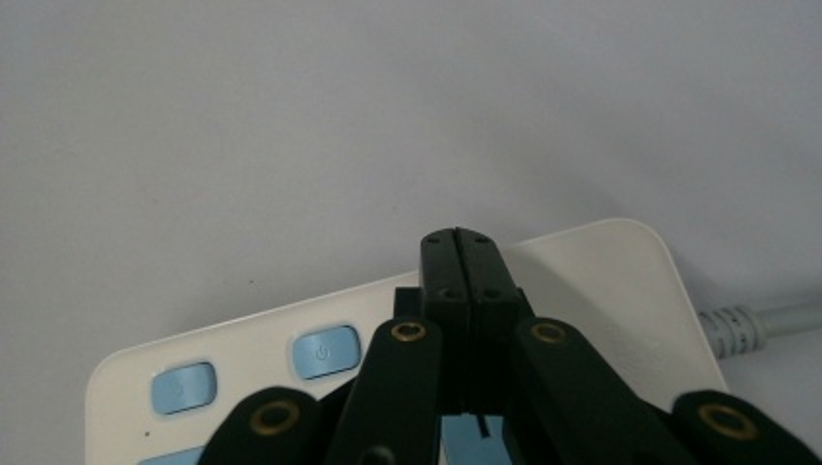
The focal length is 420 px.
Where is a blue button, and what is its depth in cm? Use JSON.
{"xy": [326, 349], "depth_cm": 11.1}
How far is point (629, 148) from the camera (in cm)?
14.0
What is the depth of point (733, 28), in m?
0.14
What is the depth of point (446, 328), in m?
0.07
